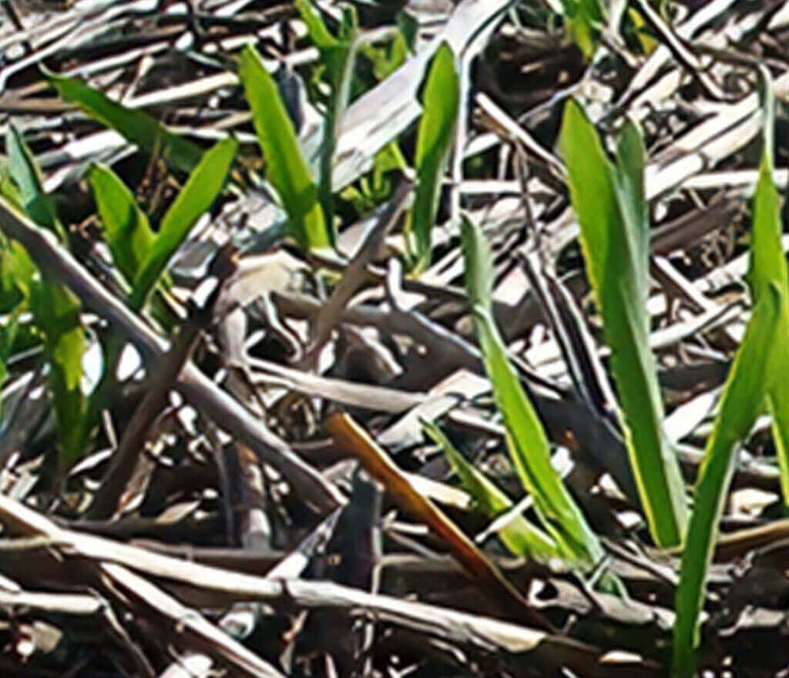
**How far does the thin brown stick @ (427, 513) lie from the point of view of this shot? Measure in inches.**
21.1 in

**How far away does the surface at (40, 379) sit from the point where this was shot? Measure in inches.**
23.9 in

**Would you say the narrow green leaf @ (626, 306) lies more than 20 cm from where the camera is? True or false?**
True

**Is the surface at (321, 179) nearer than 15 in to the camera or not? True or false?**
False

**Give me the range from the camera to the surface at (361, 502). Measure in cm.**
53.4 cm

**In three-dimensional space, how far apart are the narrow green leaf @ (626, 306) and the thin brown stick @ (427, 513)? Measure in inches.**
2.2 in

